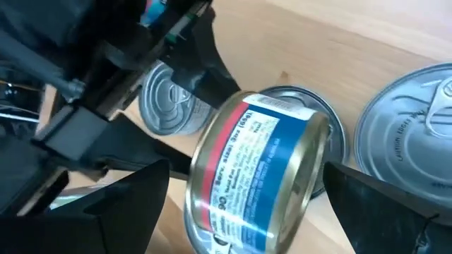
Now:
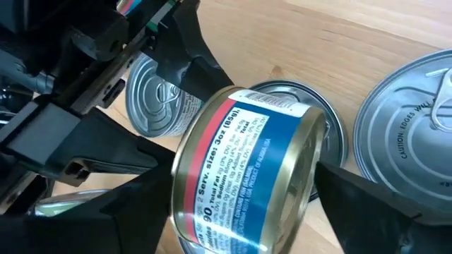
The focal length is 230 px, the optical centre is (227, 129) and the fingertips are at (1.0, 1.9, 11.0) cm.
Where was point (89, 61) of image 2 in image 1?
[115, 69]
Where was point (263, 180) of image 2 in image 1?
[272, 175]
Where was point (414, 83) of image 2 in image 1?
[410, 92]
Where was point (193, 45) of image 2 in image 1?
[208, 57]
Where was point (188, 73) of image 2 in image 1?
[202, 81]
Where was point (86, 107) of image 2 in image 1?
[109, 110]
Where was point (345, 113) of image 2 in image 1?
[347, 118]
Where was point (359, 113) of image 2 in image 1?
[360, 118]
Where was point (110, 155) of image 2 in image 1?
[132, 155]
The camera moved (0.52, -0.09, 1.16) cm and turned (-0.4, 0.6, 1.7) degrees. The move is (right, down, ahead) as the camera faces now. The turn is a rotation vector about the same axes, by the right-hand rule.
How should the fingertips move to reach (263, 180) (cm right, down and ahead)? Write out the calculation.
Same point in image 1: (272, 175)
Lens distortion: small
With the camera's turn undone = (272, 175) rotated by (0.4, -0.6, -1.7) degrees = (271, 172)
Parallax in x = 271 − 263 = 8 px, too small to triangulate
Depth ≈ 7.7 cm
Right of the camera = (x − centre x) × depth / focal length = (263 − 227) × 7.7 / 230 = 1.2 cm
Down from the camera = (y − centre y) × depth / focal length = (180 − 129) × 7.7 / 230 = 1.7 cm
Offset = (right, down, depth) − fingertips = (1.2, 1.7, 7.7) − (1.0, 1.9, 11.0) = (0.2, -0.2, -3.3) cm
Between the fingers? maybe
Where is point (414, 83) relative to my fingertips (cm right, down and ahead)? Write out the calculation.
Same point in image 1: (410, 92)
Lens distortion: small
With the camera's turn undone = (410, 92) rotated by (0.4, -0.6, -1.7) degrees = (405, 85)
Parallax in x = 405 − 414 = -9 px, too small to triangulate
Depth ≈ 11.0 cm
Right of the camera ≈ 9.1 cm
Down from the camera ≈ -2.2 cm
Offset = (right, down, depth) − fingertips = (9.1, -2.2, 11.0) − (1.0, 1.9, 11.0) = (8.1, -4.1, 0.0) cm
Between the fingers? no
